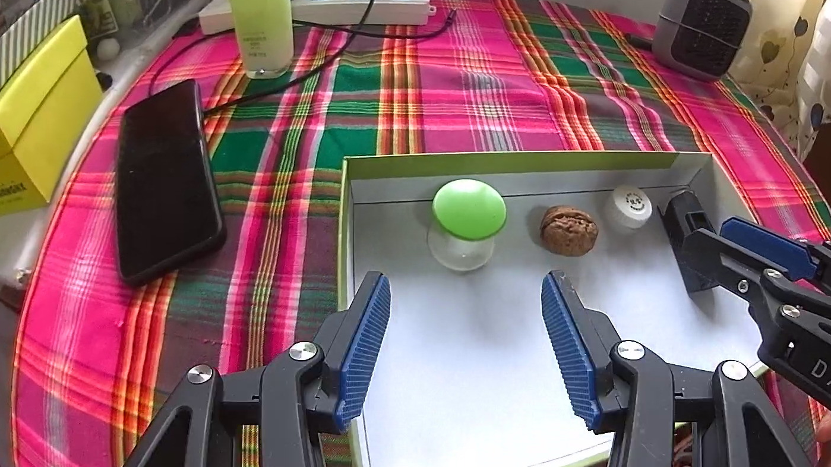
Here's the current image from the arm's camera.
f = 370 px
From one end to the other, the green-lidded jar seen at column 470, row 213 is roughly 1.7 inches.
To grasp the green-lidded jar seen at column 470, row 213, the gripper must open about 1.2 inches.
In terms of distance to the camera, between the small grey heater seen at column 704, row 14 and the green-lidded jar seen at column 470, row 213 the larger belongs to the small grey heater.
